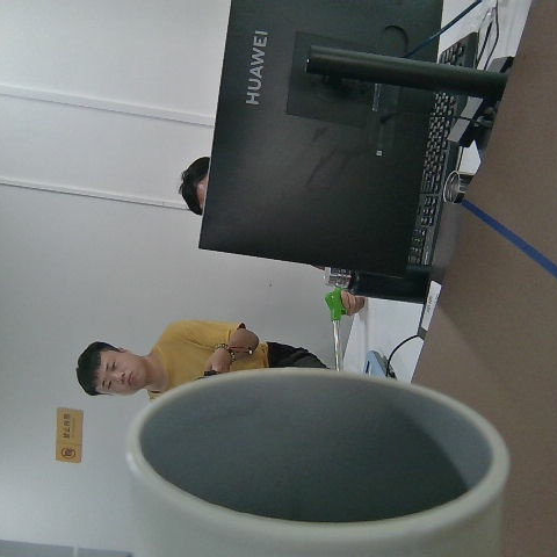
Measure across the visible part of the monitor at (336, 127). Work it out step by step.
Actual size ≈ 31.3 cm
Edges: (217, 111), (426, 139)
Size in pixels = √((426 - 217)² + (139 - 111)²) = 211 px
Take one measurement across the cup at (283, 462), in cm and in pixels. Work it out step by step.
Actual size ≈ 7.9 cm
Edges: (128, 462), (508, 462)
Size in pixels = 508 - 128 = 380 px
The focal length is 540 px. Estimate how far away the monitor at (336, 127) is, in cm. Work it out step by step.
Distance = focal length × actual size / size in pixels = 540 × 31.3 / 211 = 80.1 cm
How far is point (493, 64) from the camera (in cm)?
84.4
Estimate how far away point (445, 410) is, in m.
0.13
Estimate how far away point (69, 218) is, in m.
2.69
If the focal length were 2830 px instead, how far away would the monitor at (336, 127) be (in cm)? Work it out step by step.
Distance = focal length × actual size / size in pixels = 2830 × 31.3 / 211 = 419.8 cm
